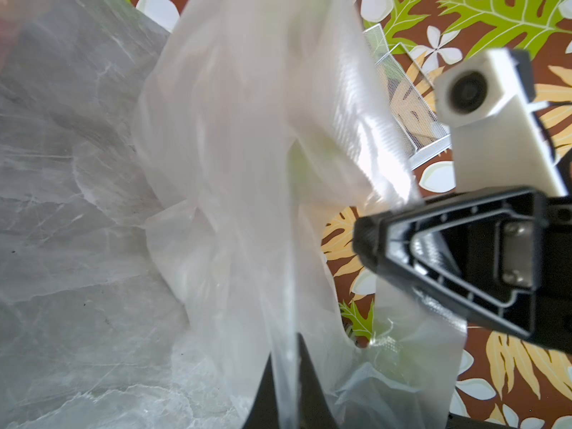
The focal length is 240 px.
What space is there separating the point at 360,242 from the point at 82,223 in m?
0.264

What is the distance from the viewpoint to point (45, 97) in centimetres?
25.4

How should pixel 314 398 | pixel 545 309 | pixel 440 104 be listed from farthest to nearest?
pixel 440 104
pixel 545 309
pixel 314 398

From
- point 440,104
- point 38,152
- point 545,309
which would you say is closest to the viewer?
point 545,309

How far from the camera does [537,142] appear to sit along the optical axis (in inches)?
4.88

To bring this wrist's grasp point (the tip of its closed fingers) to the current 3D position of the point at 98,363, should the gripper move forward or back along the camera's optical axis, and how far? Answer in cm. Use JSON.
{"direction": "forward", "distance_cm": 10.7}

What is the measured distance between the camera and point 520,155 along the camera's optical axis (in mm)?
130

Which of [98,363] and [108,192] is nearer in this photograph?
[98,363]

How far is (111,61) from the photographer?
34.8 centimetres

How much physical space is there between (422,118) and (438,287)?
565 millimetres

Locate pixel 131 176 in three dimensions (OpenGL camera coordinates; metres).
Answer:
(-0.191, 0.044, -0.299)

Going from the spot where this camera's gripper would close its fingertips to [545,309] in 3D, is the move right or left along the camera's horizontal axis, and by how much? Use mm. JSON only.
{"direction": "right", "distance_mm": 109}

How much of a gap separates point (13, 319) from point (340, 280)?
598 mm

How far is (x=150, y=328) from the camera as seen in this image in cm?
24.6

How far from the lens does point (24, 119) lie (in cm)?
23.1

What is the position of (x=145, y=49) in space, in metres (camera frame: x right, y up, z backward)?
(-0.247, 0.271, -0.422)

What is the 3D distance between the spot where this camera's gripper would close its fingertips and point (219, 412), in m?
0.243

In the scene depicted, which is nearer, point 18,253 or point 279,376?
point 279,376

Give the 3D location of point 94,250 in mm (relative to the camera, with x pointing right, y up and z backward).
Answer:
(-185, -32, -234)

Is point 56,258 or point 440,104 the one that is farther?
point 56,258

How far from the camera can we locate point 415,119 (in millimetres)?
555

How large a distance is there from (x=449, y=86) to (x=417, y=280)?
0.116 metres

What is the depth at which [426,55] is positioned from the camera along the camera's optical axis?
1.783 feet

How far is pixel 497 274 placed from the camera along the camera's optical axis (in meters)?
0.109

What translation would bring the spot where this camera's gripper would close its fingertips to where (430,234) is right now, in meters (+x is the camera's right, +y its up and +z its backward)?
(0.061, 0.042, -0.008)

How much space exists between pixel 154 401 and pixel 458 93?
0.329 meters

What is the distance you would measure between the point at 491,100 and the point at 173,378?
1.079ft
